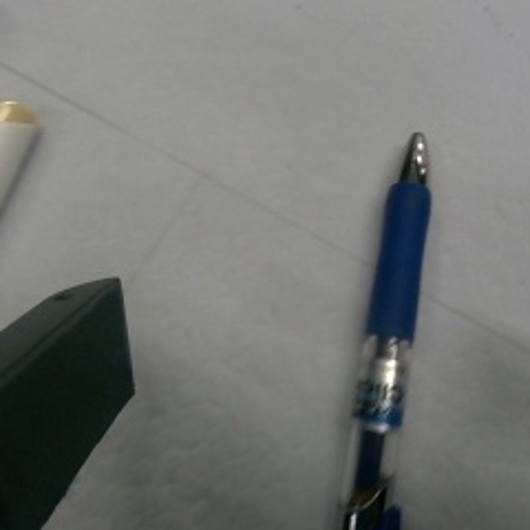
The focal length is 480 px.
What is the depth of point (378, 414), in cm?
10.5
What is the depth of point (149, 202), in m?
0.129
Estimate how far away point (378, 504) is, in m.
0.101
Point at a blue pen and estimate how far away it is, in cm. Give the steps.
Pixel: (378, 398)
Endpoints: (368, 329), (414, 334)
Apparent size = sqrt((414 - 368)^2 + (334 - 329)^2) = 46 px
True size: about 1.1 cm
Distance = focal length * true size / apparent size = 480 * 1.1 / 46 = 11.5 cm
